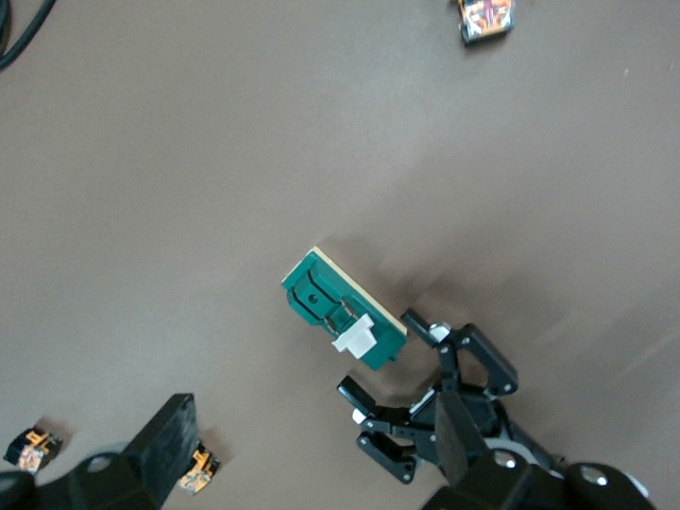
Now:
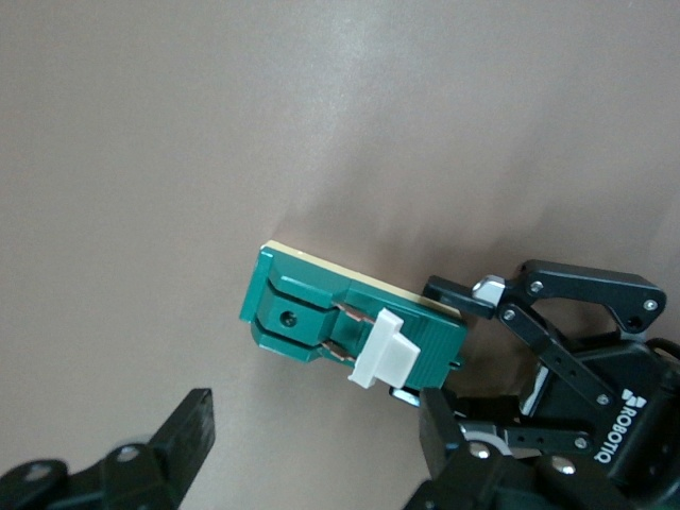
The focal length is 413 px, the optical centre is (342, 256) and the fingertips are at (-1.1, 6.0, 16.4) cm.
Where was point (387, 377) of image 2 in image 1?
[353, 350]
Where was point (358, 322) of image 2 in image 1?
[349, 315]
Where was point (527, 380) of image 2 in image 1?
[422, 392]
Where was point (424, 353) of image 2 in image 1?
[378, 345]
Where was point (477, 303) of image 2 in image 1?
[429, 336]
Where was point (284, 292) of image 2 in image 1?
[316, 283]
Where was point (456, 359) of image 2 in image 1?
[393, 356]
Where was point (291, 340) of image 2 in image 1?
[309, 310]
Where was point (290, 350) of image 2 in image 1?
[306, 315]
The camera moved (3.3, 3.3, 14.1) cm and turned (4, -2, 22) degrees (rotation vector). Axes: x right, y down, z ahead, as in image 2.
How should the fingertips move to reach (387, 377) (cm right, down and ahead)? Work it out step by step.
Match in image 1: (353, 350)
Lens distortion: small
Corrected for the turn = (353, 350) rotated by (-4, 2, -22) degrees = (408, 366)
Shift in x = 408 − 387 = 21 px
Pixels from centre = 408 − 342 = 66 px
Depth = (focal length × move right − pixels from centre × move ahead) ÷ shift = (413 × 3.3 − 66 × 14.1) ÷ 21 = (1362.9 − 930.6) ÷ 21 = 432.3 ÷ 21 = 20.6 cm
Right of the camera = (x − centre x) × depth ÷ focal length = (387 − 342) × 20.6 ÷ 413 = 2.2 cm
Down from the camera = (y − centre y) × depth ÷ focal length = (377 − 256) × 20.6 ÷ 413 = 6.0 cm
Offset = (right, down, depth) − fingertips = (2.2, 6.0, 20.6) − (-1.1, 6.0, 16.4) = (3.3, 0.0, 4.2) cm
Would the fingertips close on that exact spot? no
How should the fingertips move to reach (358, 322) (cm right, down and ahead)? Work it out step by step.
Match in image 1: (349, 315)
Lens distortion: small
Corrected for the turn = (349, 315) rotated by (-4, 2, -22) degrees = (391, 334)
Shift in x = 391 − 358 = 33 px
Pixels from centre = 391 − 342 = 49 px
Depth = (focal length × move right − pixels from centre × move ahead) ÷ shift = (413 × 3.3 − 49 × 14.1) ÷ 33 = (1362.9 − 690.9) ÷ 33 = 672 ÷ 33 = 20.4 cm
Right of the camera = (x − centre x) × depth ÷ focal length = (358 − 342) × 20.4 ÷ 413 = 0.8 cm
Down from the camera = (y − centre y) × depth ÷ focal length = (322 − 256) × 20.4 ÷ 413 = 3.3 cm
Offset = (right, down, depth) − fingertips = (0.8, 3.3, 20.4) − (-1.1, 6.0, 16.4) = (1.9, -2.7, 4.0) cm
Would the fingertips close on that exact spot? no
